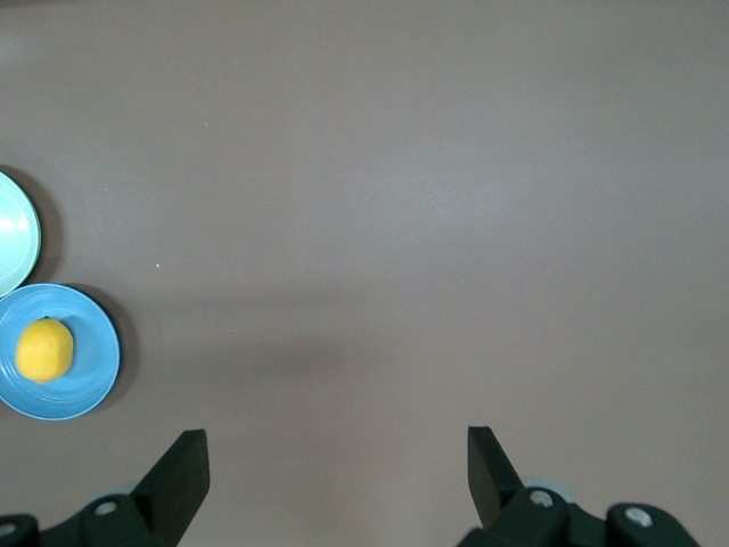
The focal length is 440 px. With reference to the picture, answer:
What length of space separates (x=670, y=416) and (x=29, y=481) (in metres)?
0.960

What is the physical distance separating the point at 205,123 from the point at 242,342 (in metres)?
0.311

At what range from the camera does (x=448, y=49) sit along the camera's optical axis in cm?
59.5

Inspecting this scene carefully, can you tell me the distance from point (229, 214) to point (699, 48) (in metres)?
0.681

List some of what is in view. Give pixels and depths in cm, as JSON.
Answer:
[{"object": "blue plate", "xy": [90, 375], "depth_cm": 63.1}, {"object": "lemon", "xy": [47, 348], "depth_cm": 58.1}]

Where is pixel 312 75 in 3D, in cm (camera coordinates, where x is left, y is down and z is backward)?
(7.5, -27.3, -60.0)

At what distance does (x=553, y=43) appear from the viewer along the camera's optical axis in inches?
23.34

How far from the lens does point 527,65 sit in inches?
23.46

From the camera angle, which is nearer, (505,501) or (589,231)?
(505,501)

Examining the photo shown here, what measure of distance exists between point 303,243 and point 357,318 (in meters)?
0.131

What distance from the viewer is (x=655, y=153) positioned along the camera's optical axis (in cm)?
60.5

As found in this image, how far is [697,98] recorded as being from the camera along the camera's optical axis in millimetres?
597

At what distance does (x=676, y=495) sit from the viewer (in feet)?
2.137

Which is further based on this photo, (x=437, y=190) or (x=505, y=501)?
(x=437, y=190)

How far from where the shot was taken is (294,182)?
0.614m

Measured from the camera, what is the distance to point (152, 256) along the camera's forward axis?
0.626 metres

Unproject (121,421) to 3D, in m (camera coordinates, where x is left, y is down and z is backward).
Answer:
(0.366, 0.217, -0.649)
